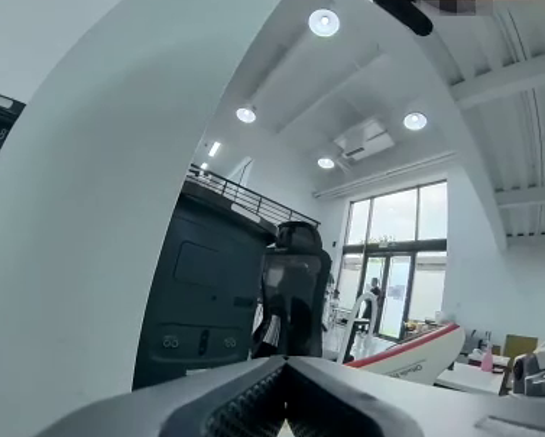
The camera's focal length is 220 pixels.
**Which of these two is further from the camera: pixel x=402, y=282, pixel x=171, y=333?**
The farther one is pixel x=402, y=282.

**Estimate the camera's range to pixel x=310, y=313. Answer in mm.**
Maybe 979 mm.

**From the camera's viewpoint, is pixel x=159, y=313 closer in than pixel x=456, y=232?**
yes

**Can you see whether pixel x=451, y=248 or pixel x=192, y=142 is farther from the camera?**
It would be pixel x=451, y=248.

**How far from pixel x=456, y=232 is pixel x=159, y=313? Answer in mm.**
I'd say 5600 mm.

**What is the direct line distance between pixel x=451, y=248 and pixel x=310, y=313? Answer in mm.**
Looks like 4819 mm.

